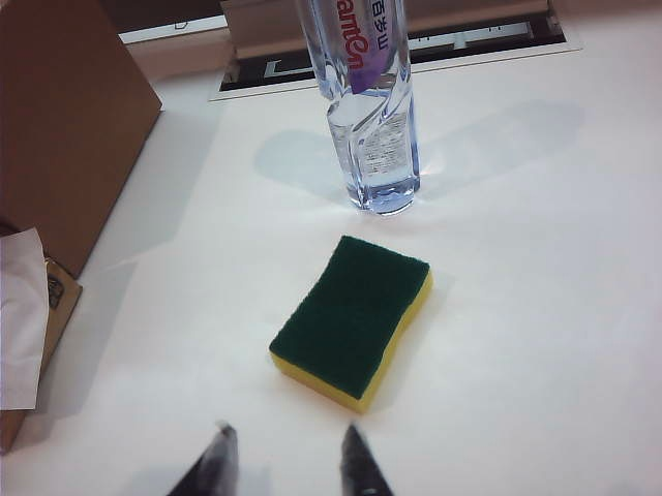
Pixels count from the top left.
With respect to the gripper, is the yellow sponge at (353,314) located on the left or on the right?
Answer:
right
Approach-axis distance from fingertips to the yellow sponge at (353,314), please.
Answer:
7.0 in
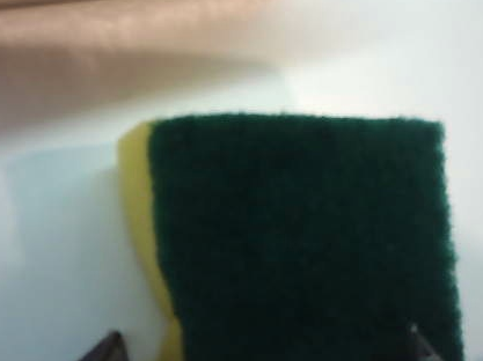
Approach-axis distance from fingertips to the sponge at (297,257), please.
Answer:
0.5 in
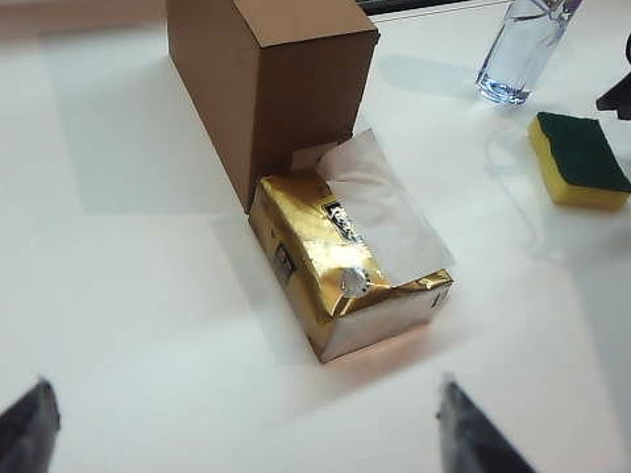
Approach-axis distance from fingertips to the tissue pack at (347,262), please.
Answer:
10.4 in
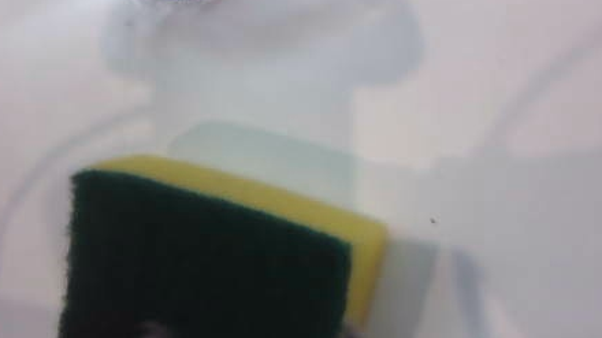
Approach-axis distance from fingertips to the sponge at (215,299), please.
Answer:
1.1 in
